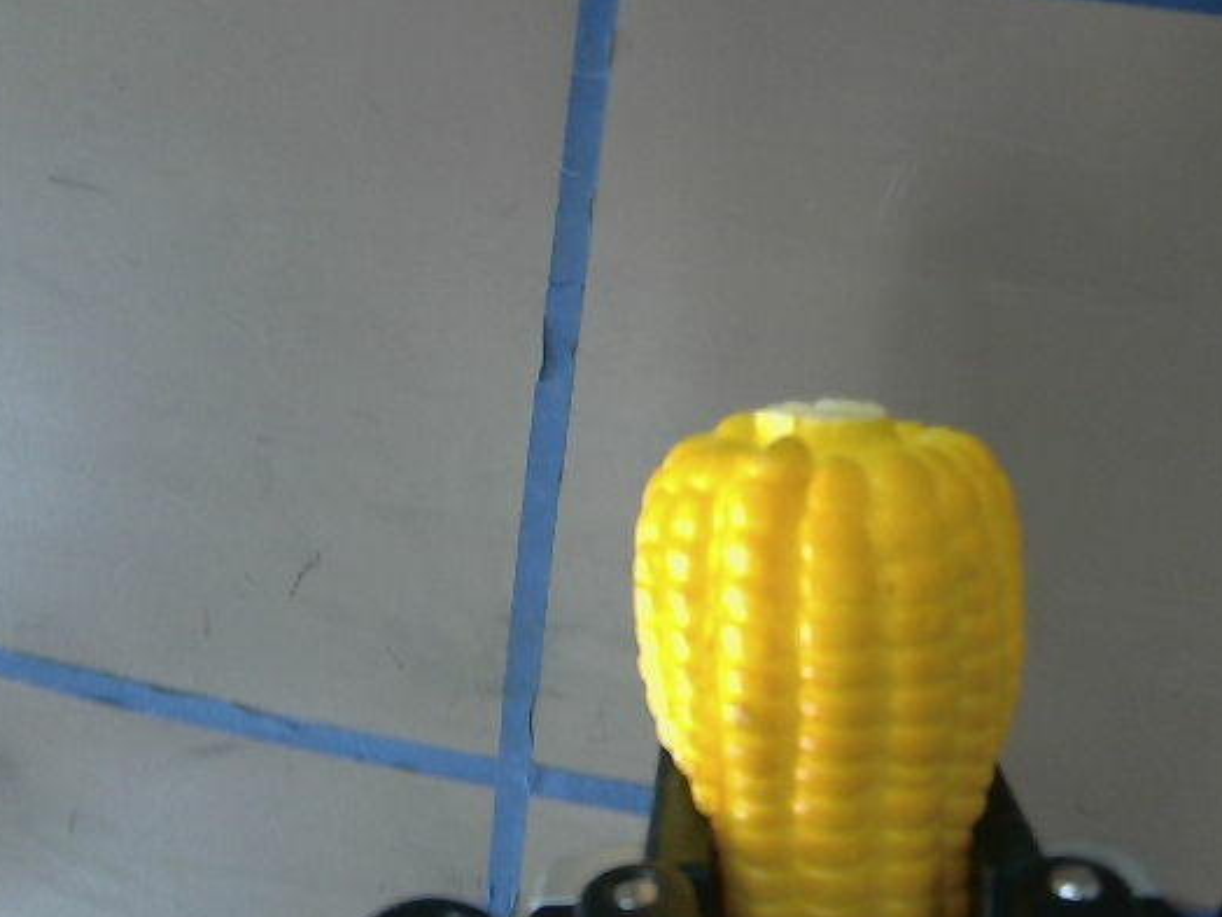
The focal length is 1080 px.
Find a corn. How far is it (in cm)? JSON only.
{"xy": [831, 612], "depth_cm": 12.0}
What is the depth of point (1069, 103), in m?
0.26
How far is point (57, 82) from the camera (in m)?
0.30
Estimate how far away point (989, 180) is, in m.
0.27
